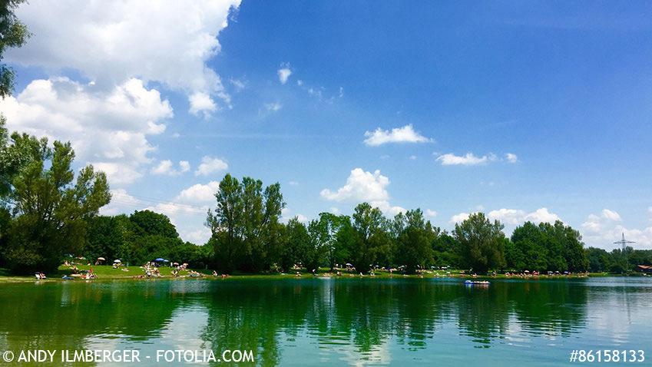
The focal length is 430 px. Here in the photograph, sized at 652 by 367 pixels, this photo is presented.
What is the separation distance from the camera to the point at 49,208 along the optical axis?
206 ft

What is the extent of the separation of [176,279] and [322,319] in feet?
174

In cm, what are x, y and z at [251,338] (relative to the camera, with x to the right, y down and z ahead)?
(-367, 767, 2117)

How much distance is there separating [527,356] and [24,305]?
32.8 metres

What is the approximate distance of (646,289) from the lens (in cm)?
7575

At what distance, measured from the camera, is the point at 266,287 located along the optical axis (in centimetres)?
6241

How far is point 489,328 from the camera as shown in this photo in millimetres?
26609

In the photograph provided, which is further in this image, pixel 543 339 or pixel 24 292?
pixel 24 292

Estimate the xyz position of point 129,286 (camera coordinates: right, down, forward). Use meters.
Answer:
(-24.51, 12.88, 53.53)

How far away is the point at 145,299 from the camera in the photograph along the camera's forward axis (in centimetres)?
3897

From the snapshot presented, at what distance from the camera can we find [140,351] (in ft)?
58.0

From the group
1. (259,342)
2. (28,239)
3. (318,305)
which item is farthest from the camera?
(28,239)

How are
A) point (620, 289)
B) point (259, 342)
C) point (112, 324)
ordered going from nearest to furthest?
1. point (259, 342)
2. point (112, 324)
3. point (620, 289)

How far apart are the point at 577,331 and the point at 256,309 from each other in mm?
22046

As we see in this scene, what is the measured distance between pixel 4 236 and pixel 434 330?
65.6 m

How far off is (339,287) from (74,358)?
171 feet

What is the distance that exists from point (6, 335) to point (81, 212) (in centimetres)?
5023

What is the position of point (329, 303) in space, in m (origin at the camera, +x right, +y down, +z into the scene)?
(0.36, 11.28, 40.28)

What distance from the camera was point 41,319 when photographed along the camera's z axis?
24.4m

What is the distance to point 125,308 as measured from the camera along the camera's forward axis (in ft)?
104

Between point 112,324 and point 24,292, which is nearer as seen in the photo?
point 112,324

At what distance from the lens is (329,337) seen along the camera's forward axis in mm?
22328

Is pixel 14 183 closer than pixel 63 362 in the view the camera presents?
No
